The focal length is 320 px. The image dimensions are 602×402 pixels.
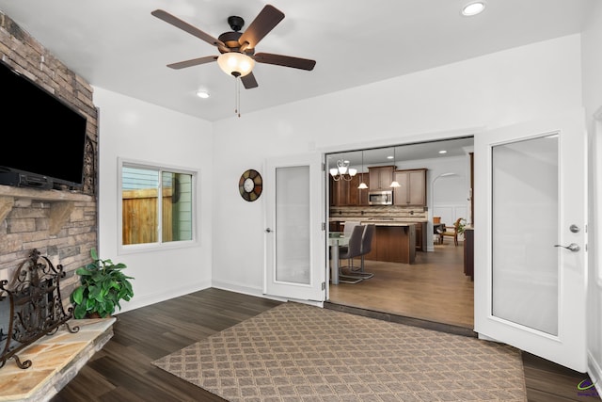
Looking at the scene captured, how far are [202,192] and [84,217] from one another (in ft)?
5.96

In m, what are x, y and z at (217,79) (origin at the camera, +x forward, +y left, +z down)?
(3.69, 0.95, -1.39)

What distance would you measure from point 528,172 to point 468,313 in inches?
67.5

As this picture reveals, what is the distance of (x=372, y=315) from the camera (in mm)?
3732

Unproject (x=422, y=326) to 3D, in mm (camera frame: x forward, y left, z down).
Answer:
(3414, -1286, 1321)

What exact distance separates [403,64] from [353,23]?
3.23ft

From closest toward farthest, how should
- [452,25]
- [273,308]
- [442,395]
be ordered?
[442,395], [452,25], [273,308]

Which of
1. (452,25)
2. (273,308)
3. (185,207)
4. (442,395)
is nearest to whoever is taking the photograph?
(442,395)

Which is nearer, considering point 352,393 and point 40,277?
point 352,393

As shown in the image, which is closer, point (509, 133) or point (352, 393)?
point (352, 393)

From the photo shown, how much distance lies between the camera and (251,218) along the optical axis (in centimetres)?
486

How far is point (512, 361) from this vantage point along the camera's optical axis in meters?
2.66

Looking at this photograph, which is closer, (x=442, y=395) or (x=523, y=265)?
(x=442, y=395)

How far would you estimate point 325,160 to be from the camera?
4.31 metres

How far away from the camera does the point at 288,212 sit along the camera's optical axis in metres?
4.48

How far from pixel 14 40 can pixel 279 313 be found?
356cm

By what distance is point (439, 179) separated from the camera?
37.4 ft

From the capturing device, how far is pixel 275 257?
4.50 m

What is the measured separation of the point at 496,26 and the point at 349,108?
171 cm

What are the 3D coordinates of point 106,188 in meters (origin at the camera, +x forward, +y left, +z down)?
(3.90, 2.34, -0.15)

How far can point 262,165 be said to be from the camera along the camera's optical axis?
473 cm

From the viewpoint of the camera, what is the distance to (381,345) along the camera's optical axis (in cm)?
299

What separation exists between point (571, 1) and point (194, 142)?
456 centimetres
